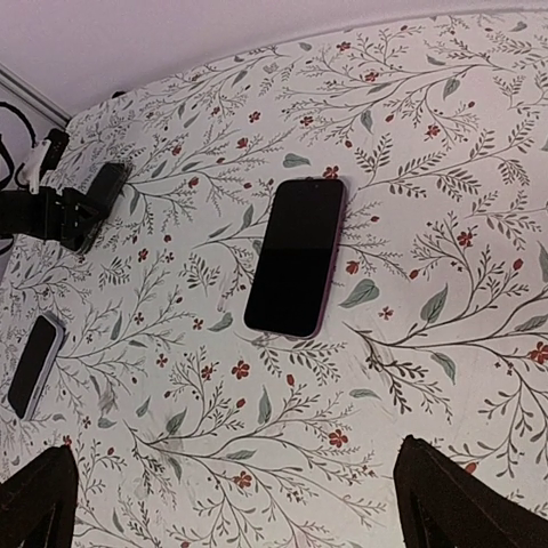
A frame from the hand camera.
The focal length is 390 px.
required lateral move for the phone at [290, 285]:
right
fingertips to the phone at [290, 285] along approach axis:
22.8 cm
